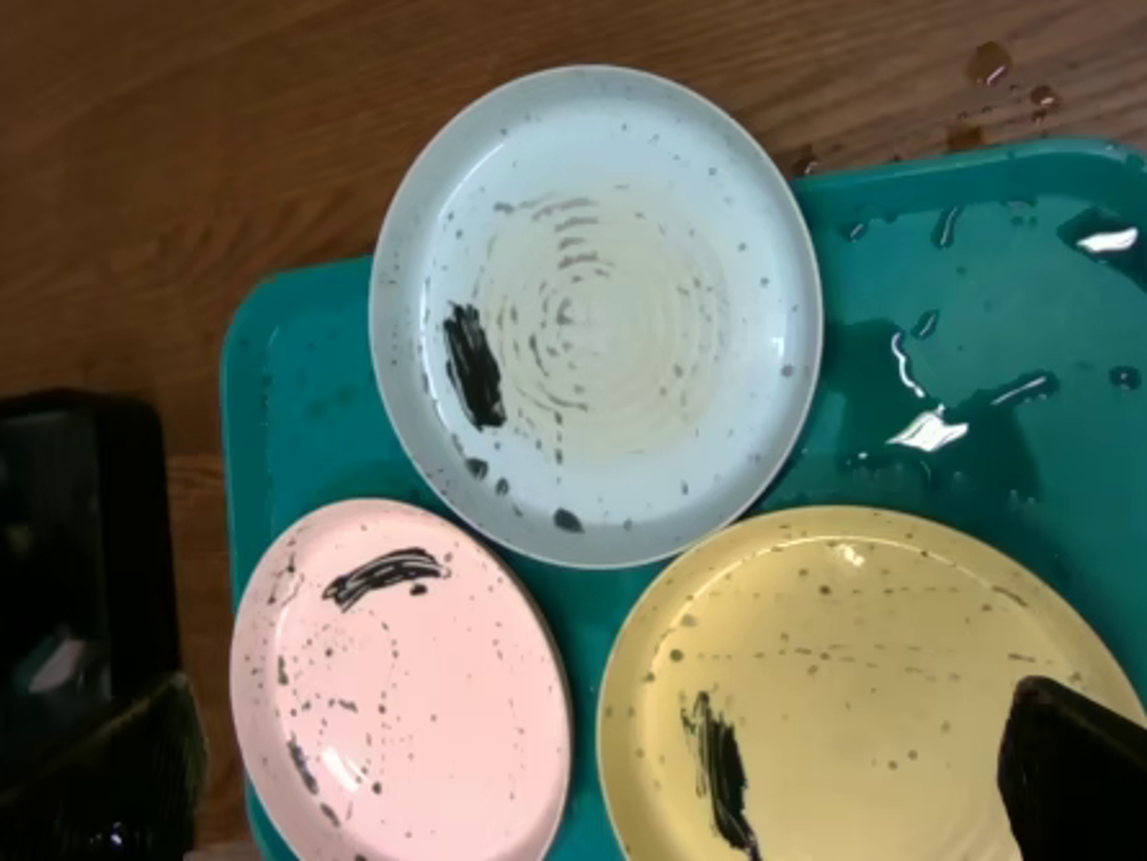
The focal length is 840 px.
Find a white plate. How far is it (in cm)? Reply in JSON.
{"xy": [619, 341], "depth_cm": 32.5}
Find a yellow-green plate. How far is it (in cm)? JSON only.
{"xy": [864, 702], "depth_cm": 29.6}
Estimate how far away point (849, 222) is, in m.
0.300
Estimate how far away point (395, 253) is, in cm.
34.7
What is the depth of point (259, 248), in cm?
42.8
